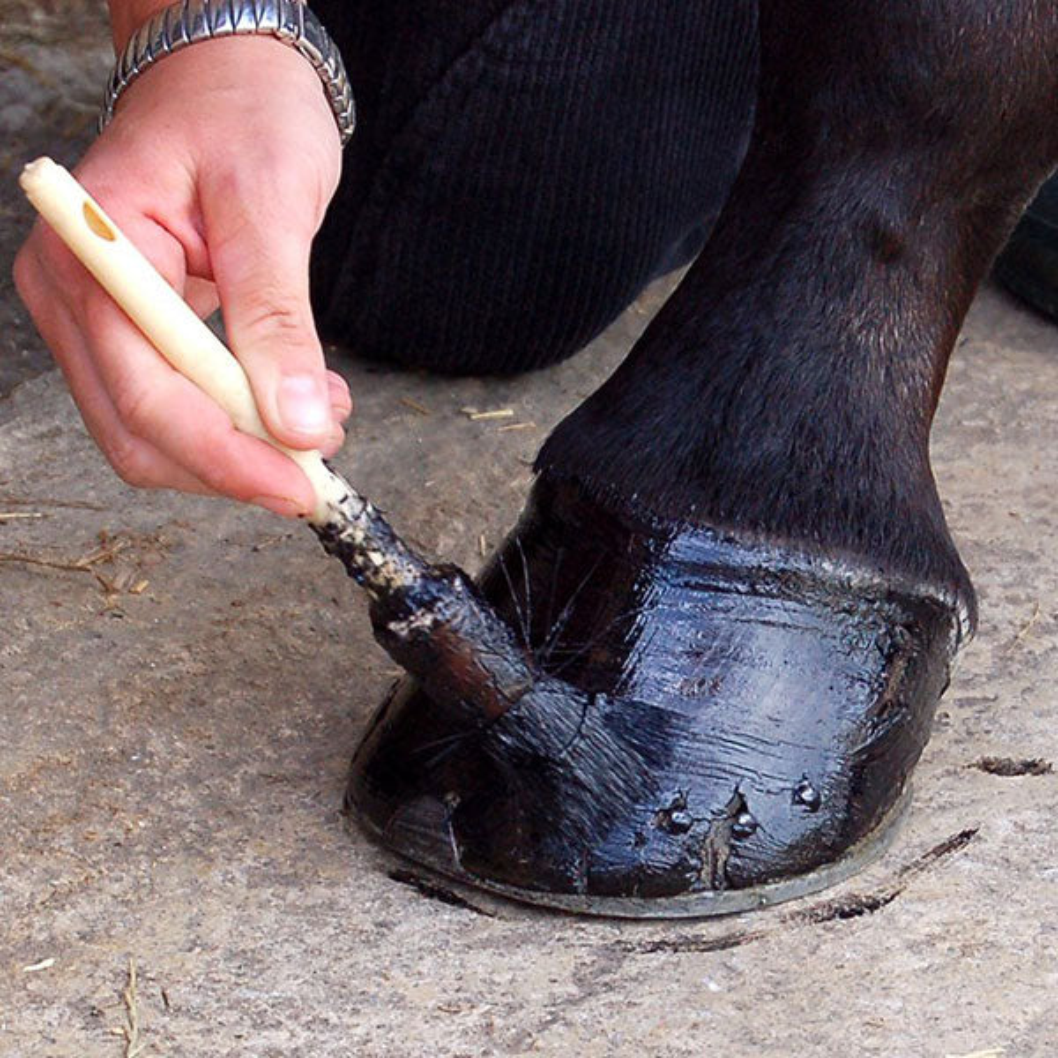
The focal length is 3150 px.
Tell me: the wooden brush handle or the surface at (178, 517), which is nearer the camera? Reply in plain English. Comparing how far the wooden brush handle and the surface at (178, 517) are from the camera, the nearer is the wooden brush handle.
How distant is the surface at (819, 716) from the paint brush at (337, 517)? Reply in plain English. Between the paint brush at (337, 517) and the surface at (819, 716), the distance is 120 mm.
Depth to the paint brush, please. Reply in plain English. The range from the camera to the paint brush is 646 mm.
Tell me if the surface at (150, 646) is farther away than the surface at (819, 716). Yes or no? yes
The surface at (119, 529) — depth? Reply in plain English. In camera coordinates, the surface at (119, 529) has a depth of 879 mm.
How far are the surface at (119, 529) and the surface at (150, 646) from each other? Reply in plain English. As the crow flies, the surface at (119, 529) to the surface at (150, 646) is 81 mm.
